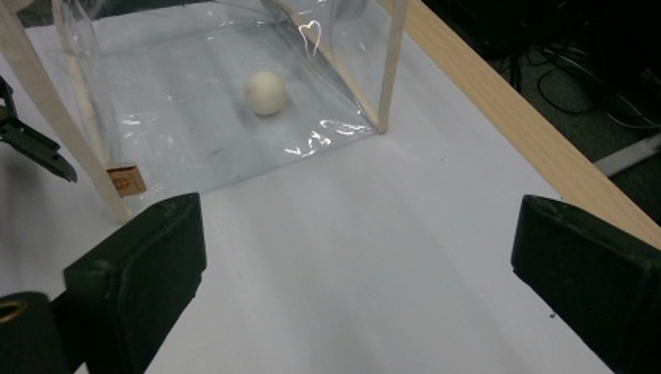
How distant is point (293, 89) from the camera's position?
0.358 m

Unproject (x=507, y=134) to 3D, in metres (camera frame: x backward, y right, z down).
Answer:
(-0.382, 0.201, -0.059)

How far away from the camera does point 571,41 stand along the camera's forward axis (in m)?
1.611

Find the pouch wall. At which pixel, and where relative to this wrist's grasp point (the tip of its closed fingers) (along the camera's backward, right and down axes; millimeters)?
(180, 55), offset (-253, -171, -149)

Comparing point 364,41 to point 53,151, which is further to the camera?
point 364,41

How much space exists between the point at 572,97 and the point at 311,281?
1.612 meters

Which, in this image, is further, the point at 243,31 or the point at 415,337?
the point at 243,31

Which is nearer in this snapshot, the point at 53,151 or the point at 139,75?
the point at 53,151

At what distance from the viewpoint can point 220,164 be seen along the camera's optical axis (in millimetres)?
299

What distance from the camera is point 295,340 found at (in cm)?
23.1

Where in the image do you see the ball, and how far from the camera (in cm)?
[265,92], 33.2 cm

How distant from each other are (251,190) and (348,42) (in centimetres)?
19.1

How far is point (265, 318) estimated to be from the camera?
237 mm

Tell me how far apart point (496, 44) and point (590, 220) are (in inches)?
64.77

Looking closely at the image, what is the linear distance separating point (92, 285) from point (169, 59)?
36.5cm

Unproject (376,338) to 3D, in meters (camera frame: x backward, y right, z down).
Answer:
(-0.238, 0.033, 0.108)

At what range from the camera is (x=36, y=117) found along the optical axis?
0.303m

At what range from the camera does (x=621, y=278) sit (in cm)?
6.3

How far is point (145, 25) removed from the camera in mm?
379
